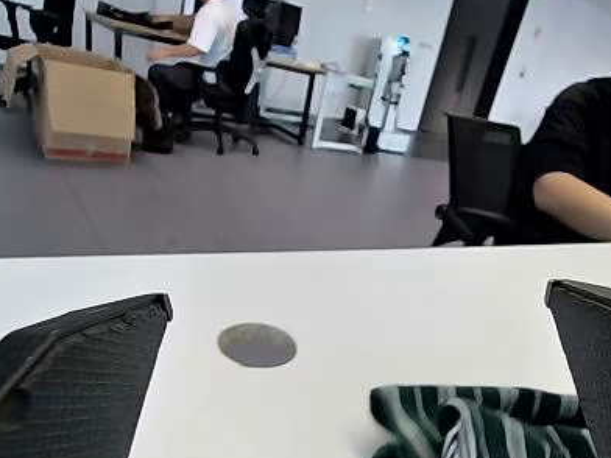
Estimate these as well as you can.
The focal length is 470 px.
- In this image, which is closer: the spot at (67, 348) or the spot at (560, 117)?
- the spot at (67, 348)
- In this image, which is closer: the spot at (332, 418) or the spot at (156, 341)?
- the spot at (156, 341)
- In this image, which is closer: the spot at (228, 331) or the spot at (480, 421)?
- the spot at (480, 421)
